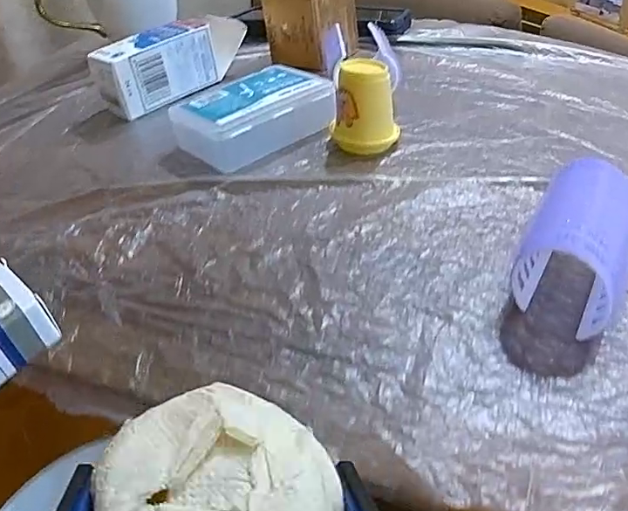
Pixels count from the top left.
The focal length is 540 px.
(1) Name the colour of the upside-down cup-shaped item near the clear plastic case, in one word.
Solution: Yellow
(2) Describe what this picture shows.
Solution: A table covered in shiny clear plastic holds boxes, a yellow cup-shaped item and a purple cylinder, with a round cream-coloured object at the bottom edge.
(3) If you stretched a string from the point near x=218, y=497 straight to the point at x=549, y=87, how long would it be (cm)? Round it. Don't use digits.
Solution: thirty-five centimetres
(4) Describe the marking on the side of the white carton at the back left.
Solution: It has a barcode printed on its side.
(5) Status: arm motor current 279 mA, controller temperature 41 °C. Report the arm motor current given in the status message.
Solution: The arm motor current is 279 mA.
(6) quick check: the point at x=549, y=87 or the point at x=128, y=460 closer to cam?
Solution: the point at x=128, y=460
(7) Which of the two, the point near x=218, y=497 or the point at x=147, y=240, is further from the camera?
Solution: the point at x=147, y=240
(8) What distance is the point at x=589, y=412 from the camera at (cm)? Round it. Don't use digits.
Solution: fifteen centimetres
